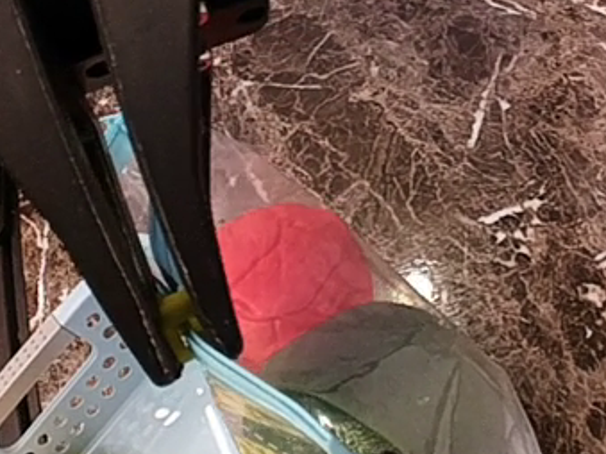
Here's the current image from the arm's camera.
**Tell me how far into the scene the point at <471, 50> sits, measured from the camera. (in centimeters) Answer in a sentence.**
It's about 41.4 centimeters away.

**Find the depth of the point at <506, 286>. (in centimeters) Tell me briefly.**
32.2 centimeters or so.

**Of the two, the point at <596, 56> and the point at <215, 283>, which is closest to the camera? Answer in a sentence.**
The point at <215, 283> is nearer the lens.

